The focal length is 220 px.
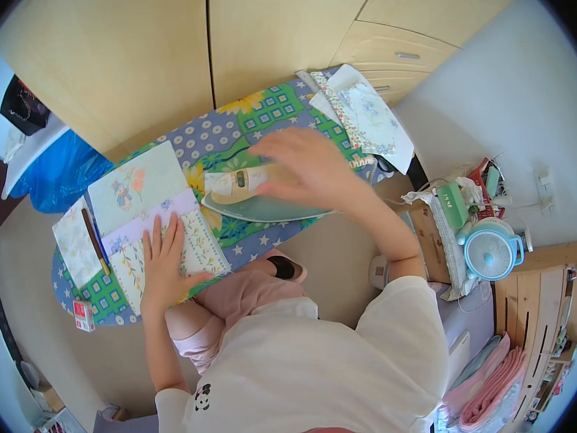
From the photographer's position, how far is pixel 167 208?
352 mm

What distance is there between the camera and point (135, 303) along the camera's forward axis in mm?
304

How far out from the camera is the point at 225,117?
0.40m

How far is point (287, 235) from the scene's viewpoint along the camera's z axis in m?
0.41

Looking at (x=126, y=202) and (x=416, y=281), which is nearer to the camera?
(x=416, y=281)

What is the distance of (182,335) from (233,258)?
0.25m

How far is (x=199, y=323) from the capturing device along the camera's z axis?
46.0cm

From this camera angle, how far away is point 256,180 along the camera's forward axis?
0.946ft

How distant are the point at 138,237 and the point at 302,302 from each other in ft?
1.28

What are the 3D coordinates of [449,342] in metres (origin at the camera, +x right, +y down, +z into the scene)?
(0.588, 0.446, 0.542)

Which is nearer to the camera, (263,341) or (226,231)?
(263,341)

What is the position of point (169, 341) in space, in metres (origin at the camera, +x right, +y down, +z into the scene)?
(-0.206, 0.218, 0.301)

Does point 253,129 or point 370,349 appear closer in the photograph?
point 370,349

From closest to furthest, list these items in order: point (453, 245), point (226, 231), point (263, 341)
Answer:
1. point (263, 341)
2. point (226, 231)
3. point (453, 245)

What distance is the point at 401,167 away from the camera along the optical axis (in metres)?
0.45

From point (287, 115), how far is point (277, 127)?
35 millimetres

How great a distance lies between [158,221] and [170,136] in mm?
171

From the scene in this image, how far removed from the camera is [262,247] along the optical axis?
390 mm

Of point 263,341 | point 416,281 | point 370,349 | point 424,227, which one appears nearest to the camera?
point 370,349

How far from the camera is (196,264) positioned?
1.155ft

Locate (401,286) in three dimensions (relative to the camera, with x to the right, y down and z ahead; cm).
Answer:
(16.2, 9.8, 27.6)

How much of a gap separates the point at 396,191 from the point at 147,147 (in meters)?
2.08

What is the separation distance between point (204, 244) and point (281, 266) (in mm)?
432
